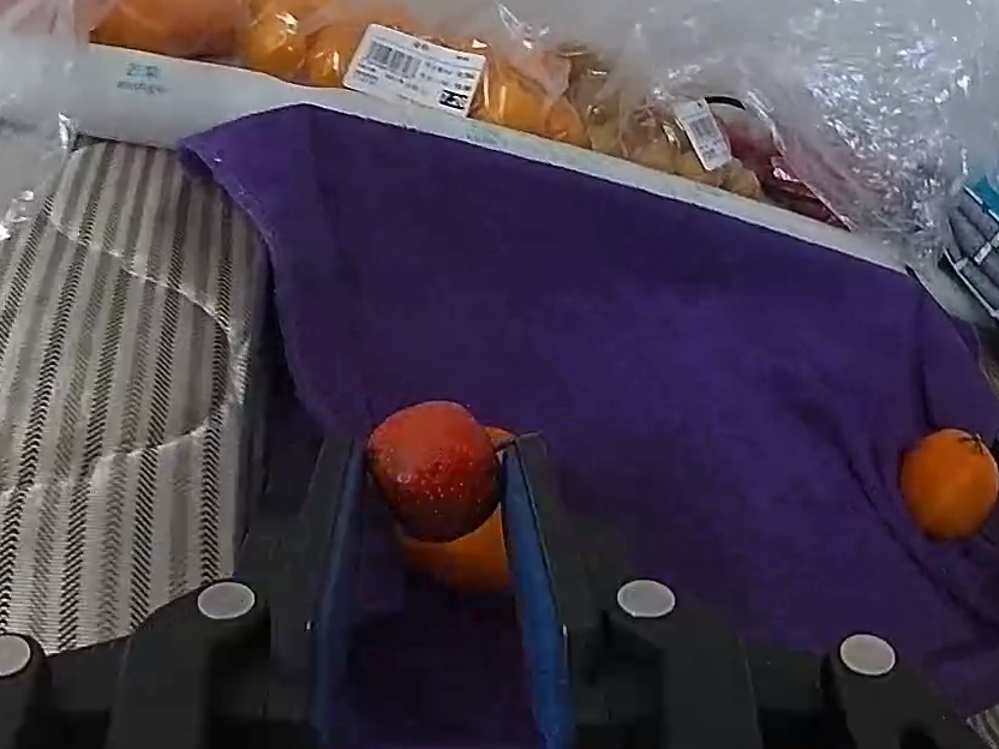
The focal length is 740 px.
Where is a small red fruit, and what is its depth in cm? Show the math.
Pixel: (432, 459)
Edge pixels: (404, 409), (471, 530)
Apparent size = sqrt((471 - 404)^2 + (530 - 409)^2) = 138 px
Real size: about 2.3 cm
Distance = focal length * real size / apparent size = 740 * 2.3 / 138 = 12.3 cm
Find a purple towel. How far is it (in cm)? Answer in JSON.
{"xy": [727, 389], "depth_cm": 25.8}
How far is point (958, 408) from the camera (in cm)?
27.7
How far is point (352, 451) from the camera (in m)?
0.115
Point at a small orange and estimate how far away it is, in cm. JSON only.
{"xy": [946, 480], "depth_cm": 21.5}
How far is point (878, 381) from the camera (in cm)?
28.0
